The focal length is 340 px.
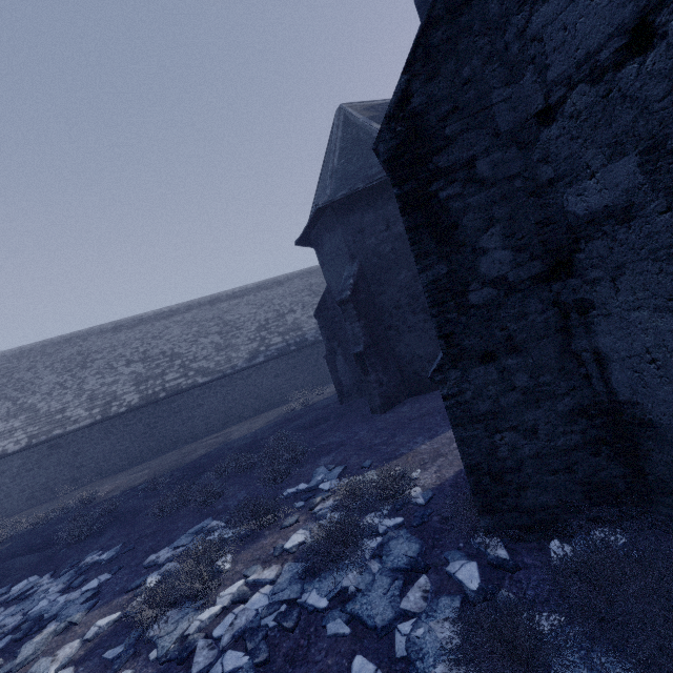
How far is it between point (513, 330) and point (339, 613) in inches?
149

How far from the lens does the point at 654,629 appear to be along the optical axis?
2412 millimetres

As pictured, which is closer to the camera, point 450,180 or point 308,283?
point 450,180

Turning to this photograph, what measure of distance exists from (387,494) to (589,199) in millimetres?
5000

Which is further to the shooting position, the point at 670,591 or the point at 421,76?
the point at 421,76

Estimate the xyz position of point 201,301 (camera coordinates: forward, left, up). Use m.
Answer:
(26.11, 10.48, 2.73)

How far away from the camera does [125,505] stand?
36.3 ft

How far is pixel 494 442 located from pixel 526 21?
4.26 m

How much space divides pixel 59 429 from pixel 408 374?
18.0 metres

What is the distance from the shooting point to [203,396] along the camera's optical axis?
19.7 metres

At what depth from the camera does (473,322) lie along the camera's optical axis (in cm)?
386

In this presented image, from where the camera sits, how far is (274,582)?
4.79m

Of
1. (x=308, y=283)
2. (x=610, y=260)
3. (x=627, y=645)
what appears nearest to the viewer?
(x=627, y=645)

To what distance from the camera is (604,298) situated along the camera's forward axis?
329 centimetres

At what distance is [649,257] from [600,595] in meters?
2.87

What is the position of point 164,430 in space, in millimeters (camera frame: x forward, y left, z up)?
(18828, 9620, -5266)

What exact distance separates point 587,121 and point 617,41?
1.74ft

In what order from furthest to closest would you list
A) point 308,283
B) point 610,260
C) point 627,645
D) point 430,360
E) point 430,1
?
point 308,283
point 430,360
point 430,1
point 610,260
point 627,645

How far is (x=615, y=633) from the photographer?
2.61 meters

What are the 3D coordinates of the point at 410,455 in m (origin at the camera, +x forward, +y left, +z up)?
(7.32, -1.61, -2.60)

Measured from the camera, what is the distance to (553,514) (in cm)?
385

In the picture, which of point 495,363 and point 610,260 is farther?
point 495,363

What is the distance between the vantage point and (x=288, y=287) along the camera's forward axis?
2744cm
